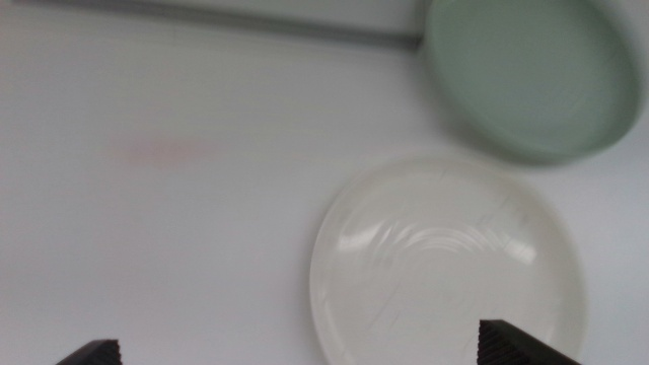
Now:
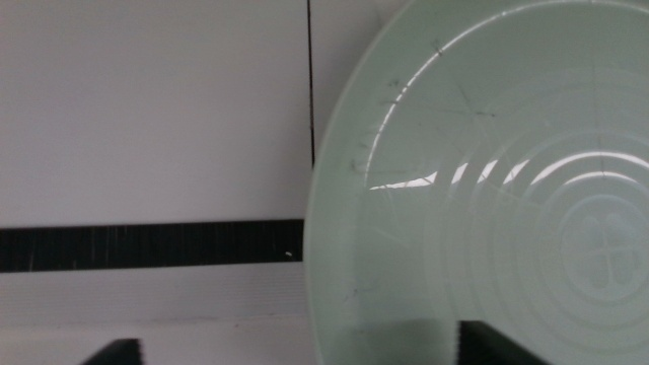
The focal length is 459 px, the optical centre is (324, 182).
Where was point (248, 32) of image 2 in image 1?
out of view
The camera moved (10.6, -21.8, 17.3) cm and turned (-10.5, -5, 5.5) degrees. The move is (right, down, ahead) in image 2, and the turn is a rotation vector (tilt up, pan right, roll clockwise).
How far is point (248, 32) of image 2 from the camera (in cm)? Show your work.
Same point in image 1: out of view, so can't triangulate
Depth ≈ 15.8 cm
